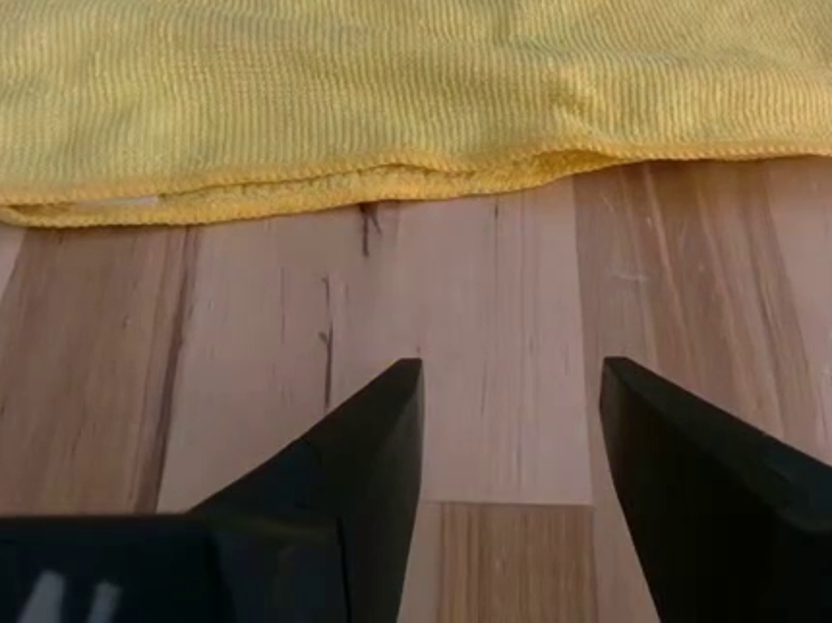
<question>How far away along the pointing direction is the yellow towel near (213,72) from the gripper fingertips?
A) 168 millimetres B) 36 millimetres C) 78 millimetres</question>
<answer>C</answer>
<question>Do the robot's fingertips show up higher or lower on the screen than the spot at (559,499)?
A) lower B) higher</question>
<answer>B</answer>
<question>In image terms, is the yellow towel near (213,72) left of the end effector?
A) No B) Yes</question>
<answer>B</answer>
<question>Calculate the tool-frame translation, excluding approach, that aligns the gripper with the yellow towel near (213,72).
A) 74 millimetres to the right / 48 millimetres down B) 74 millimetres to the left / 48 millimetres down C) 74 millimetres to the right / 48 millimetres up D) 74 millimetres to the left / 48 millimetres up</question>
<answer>D</answer>
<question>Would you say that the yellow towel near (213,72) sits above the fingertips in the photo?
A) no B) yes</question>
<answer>B</answer>
